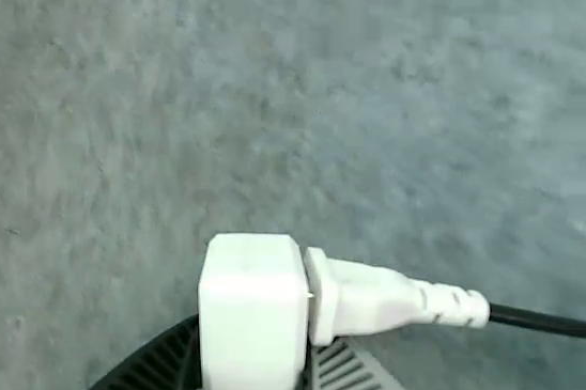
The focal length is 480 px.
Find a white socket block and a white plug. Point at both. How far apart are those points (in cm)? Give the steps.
White socket block: pixel (251, 286), depth ≈ 9.9 cm
White plug: pixel (361, 298), depth ≈ 10.3 cm
Gap in the image plane ≈ 2.4 cm
Depth gap = 10.3 − 9.9 = 0.4 cm
Total distance = √(gap in the image plane² + depth gap²) = √(2.4² + 0.4²) = 2.4 cm
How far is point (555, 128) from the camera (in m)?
0.128
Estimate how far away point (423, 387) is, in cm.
13.9
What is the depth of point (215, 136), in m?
0.168
